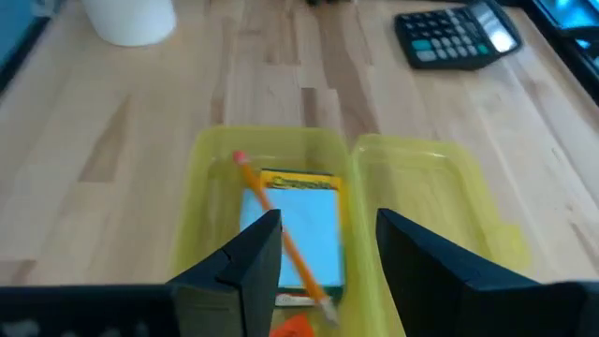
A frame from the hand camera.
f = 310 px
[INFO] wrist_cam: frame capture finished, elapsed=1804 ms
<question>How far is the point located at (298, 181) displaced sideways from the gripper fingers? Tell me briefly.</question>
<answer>1.6 centimeters to the left, roughly.</answer>
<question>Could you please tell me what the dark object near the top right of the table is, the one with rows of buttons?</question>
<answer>A calculator</answer>
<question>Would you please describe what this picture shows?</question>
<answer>A robot gripper is positioned over a wooden table with a yellow divided container holding an orange pencil and a light blue and yellow item, with a calculator and a white object farther back.</answer>
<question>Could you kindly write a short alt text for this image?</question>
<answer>Black gripper fingers reach toward a yellow bin of stationery on a wooden tabletop.</answer>
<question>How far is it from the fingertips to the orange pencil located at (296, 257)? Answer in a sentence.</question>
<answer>The gap is 12.6 centimeters.</answer>
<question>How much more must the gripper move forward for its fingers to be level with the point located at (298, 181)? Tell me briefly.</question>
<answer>15.0 centimeters ahead.</answer>
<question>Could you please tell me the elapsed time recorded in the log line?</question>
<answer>The recorded elapsed time is 1804 ms.</answer>
